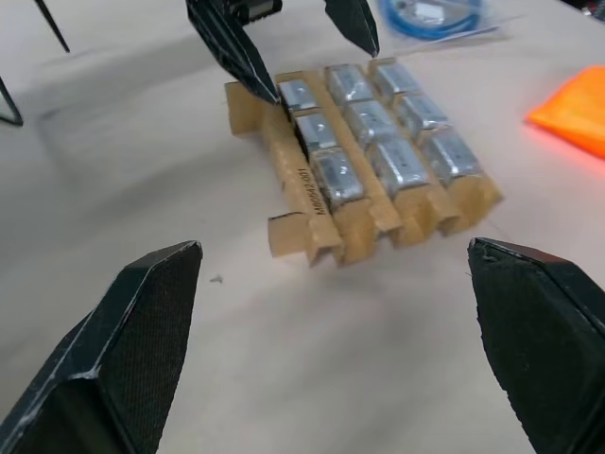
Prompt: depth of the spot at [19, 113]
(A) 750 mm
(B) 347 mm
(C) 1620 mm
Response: B

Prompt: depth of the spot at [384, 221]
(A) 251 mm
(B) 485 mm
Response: A

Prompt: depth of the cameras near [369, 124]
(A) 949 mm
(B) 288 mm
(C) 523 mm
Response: B

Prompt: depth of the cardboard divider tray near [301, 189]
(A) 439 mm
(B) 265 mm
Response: B

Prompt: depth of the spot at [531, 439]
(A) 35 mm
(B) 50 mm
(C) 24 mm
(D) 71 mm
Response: D

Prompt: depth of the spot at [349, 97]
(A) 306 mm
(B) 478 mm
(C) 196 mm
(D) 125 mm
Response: A

